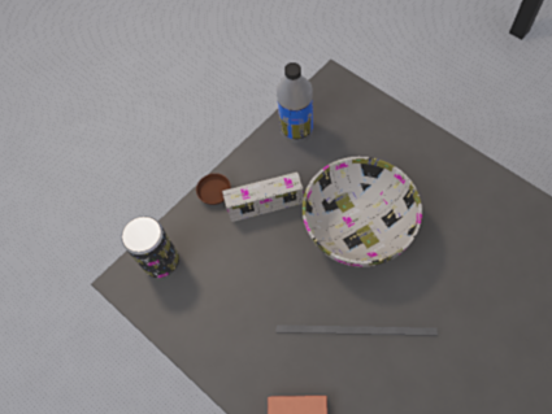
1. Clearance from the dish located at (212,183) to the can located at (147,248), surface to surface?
9.7 cm
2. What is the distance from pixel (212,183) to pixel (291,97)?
23.0 cm
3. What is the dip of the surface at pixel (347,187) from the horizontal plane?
49°
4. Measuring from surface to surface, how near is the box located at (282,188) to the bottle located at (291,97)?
10.2 cm
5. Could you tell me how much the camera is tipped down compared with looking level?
63°
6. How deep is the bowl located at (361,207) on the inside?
7.8 cm
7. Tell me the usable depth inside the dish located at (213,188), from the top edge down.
1.4 cm
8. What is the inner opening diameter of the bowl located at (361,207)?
19.7 cm
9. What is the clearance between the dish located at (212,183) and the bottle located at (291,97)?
14.7 cm
